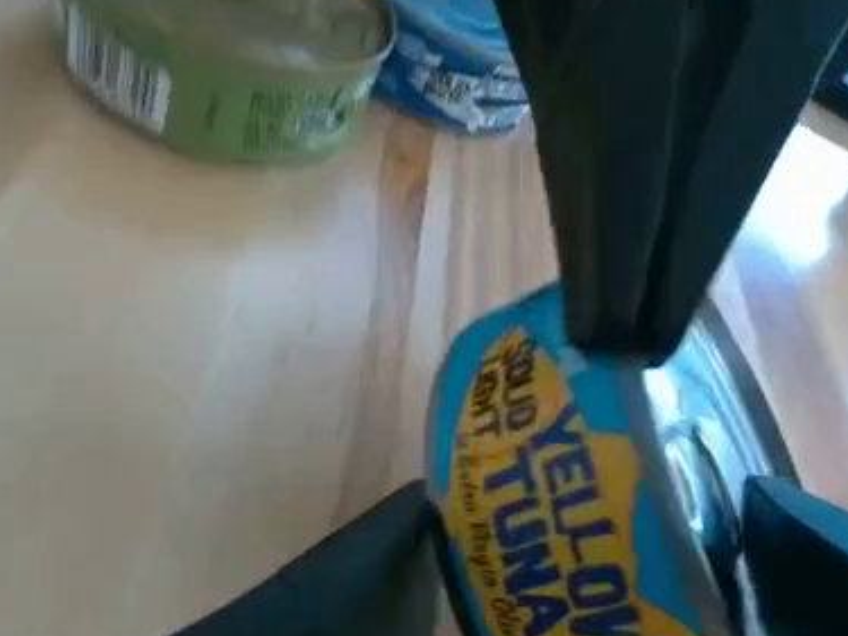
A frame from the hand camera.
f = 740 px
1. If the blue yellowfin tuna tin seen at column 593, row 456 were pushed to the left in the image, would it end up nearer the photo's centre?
yes
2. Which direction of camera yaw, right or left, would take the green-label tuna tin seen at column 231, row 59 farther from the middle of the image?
right
